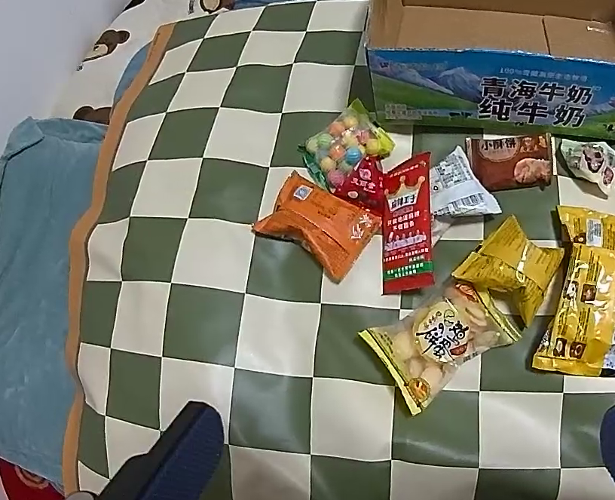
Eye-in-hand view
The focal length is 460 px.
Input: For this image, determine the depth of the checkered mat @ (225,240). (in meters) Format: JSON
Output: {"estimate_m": 0.440}
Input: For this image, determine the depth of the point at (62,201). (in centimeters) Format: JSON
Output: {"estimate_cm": 80.5}
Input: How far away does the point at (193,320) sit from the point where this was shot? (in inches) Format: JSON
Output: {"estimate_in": 16.4}
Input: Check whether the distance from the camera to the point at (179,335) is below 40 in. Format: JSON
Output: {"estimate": true}
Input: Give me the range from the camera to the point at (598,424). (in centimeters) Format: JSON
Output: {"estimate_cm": 30.9}
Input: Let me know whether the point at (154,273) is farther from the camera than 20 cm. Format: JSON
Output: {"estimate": true}
